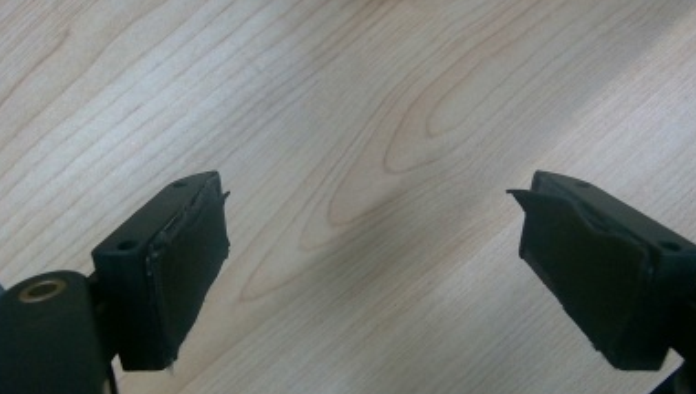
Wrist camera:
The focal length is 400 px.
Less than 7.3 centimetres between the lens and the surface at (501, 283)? No.
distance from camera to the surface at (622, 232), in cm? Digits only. 7.3
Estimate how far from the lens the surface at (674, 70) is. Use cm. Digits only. 15.7
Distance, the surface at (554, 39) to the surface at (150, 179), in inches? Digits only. 6.7
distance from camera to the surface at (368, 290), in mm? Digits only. 156
